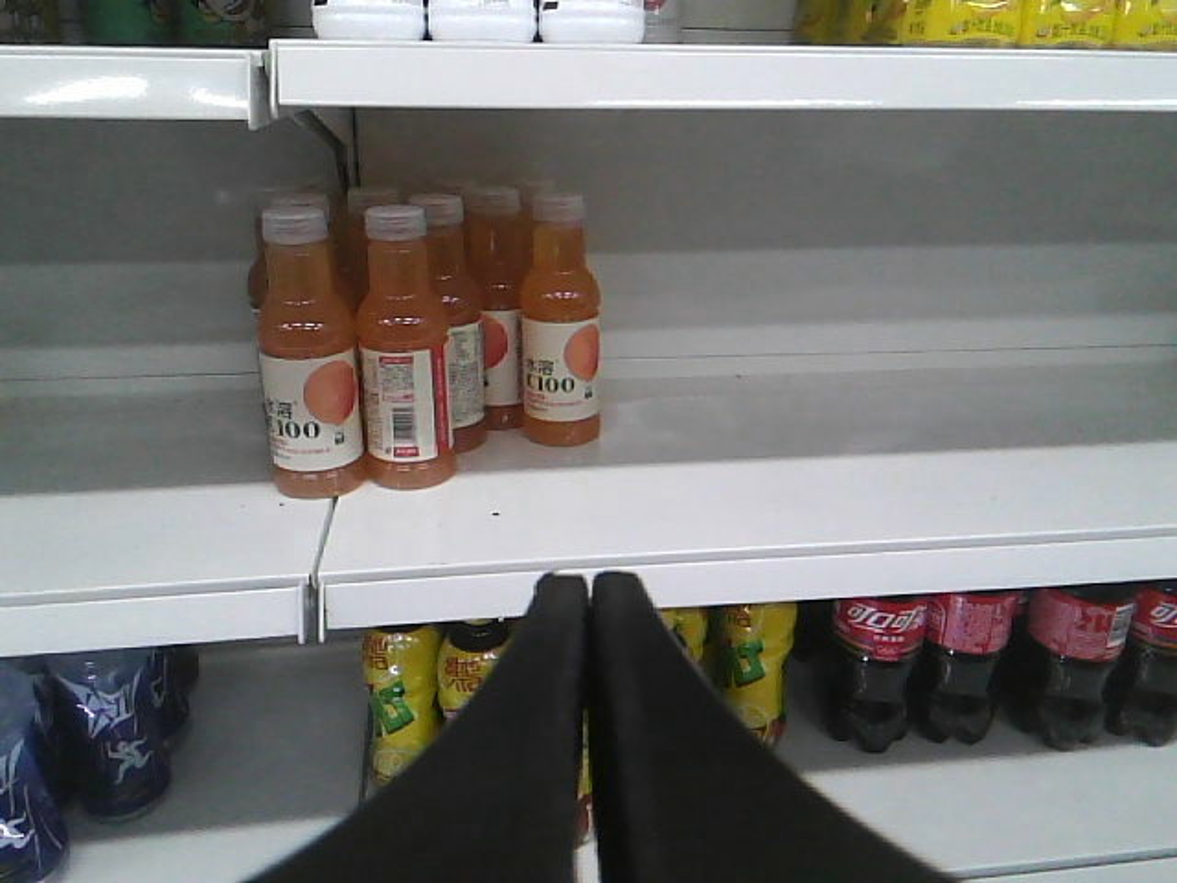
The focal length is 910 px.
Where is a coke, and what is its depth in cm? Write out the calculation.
Pixel: (876, 630)
Edge pixels: (834, 671), (909, 675)
Apparent size = sqrt((909 - 834)**2 + (675 - 671)**2) = 75 px
True size ~ 6.4 cm
Distance from the camera = focal length * true size / apparent size = 910 * 6.4 / 75 = 77.7 cm
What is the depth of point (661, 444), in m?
0.74
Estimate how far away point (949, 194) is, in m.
0.88
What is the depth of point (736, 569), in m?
0.58
